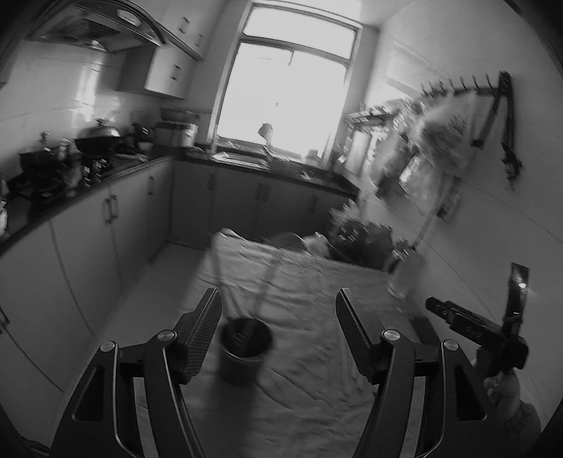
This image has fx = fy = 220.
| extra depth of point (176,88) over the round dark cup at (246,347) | 1.121 m |
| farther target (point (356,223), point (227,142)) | point (227,142) |
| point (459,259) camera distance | 0.574 m |
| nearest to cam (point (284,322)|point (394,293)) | point (284,322) |
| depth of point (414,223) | 0.884 m |
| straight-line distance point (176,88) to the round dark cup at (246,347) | 2.032 m |
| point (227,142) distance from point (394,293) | 1.994 m |
